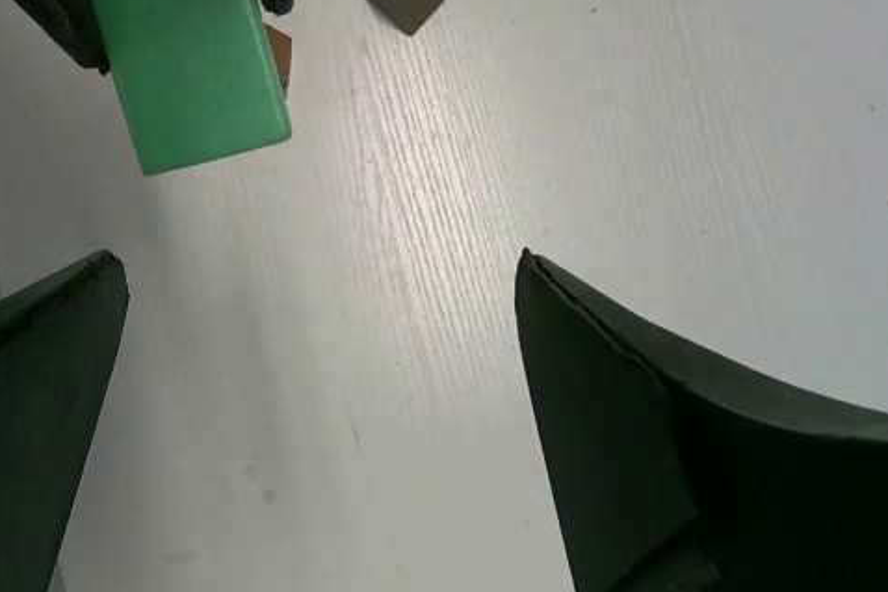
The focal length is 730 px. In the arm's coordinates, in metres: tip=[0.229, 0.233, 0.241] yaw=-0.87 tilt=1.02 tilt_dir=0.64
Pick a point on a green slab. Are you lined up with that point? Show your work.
Green slab: at (175, 12)
Going straight down, the gripper lands at: (294, 277)
Gap right in the image ≈ -0.029 m
Gap up in the image ≈ 0.047 m
Image right, in the arm's axes = (cos(yaw), sin(yaw)) = (cos(-0.87), sin(-0.87)) = (0.645, -0.764)
Image up, in the arm's axes = (-sin(yaw), cos(yaw)) = (0.764, 0.645)
Move = gap right * image right + gap up * image up = -0.029 * (0.645, -0.764) + 0.047 * (0.764, 0.645) = (0.017, 0.052) m
Target = tip + move = (0.229, 0.233) + (0.017, 0.052) = (0.246, 0.285) m
Length of the move = sqrt(0.017^2 + 0.052^2) = 0.055 m
Lined up (within 0.02 m)? 0.055 >= 0.02, so no
